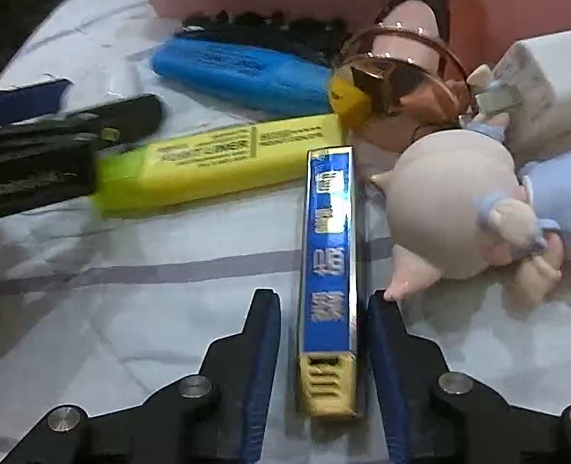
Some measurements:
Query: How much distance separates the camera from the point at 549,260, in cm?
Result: In camera coordinates, the point at 549,260 has a depth of 9.3 centimeters.
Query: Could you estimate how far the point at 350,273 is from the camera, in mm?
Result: From the viewpoint of this photo, the point at 350,273 is 112 millimeters away.
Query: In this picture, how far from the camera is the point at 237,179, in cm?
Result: The range from the camera to the point at 237,179 is 14.8 centimeters.
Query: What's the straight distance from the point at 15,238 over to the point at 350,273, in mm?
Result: The direct distance between the point at 15,238 and the point at 350,273 works out to 158 millimeters.
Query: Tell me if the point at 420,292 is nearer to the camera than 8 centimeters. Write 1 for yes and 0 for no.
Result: 0
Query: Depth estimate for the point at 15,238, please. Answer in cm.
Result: The point at 15,238 sits 17.7 centimeters from the camera.
